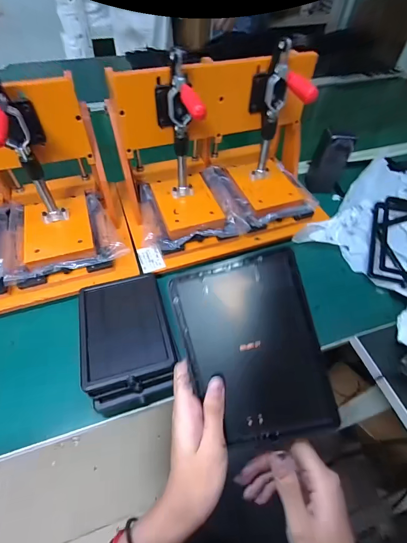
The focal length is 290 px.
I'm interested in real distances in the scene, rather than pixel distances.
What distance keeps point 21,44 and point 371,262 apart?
257.6cm

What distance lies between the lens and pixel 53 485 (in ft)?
3.046

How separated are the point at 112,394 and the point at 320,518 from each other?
25.0 cm

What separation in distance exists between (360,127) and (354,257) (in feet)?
3.767

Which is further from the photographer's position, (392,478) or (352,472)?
(352,472)

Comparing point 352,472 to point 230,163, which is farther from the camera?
point 352,472

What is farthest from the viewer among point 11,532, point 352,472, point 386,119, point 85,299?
point 386,119

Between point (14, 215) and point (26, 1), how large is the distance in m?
2.131

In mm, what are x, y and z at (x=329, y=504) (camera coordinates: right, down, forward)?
(101, 186, 233)

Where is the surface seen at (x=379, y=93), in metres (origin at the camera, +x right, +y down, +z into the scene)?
(0.739, -0.751, 1.230)

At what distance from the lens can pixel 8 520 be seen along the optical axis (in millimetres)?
877

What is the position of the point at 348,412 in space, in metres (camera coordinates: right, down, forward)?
(0.287, 0.279, 0.578)

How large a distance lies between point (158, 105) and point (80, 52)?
7.181 ft

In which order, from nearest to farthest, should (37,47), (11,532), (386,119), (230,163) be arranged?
(230,163) < (11,532) < (386,119) < (37,47)

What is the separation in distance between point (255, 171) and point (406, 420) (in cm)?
46.1

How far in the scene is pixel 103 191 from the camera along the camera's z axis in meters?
0.506

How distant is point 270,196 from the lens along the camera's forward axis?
0.546 meters

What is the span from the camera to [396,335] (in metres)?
0.429

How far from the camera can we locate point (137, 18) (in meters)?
1.605

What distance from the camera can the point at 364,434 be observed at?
3.111 ft

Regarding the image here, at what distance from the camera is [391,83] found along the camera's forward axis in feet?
3.837

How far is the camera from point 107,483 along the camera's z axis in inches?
36.64
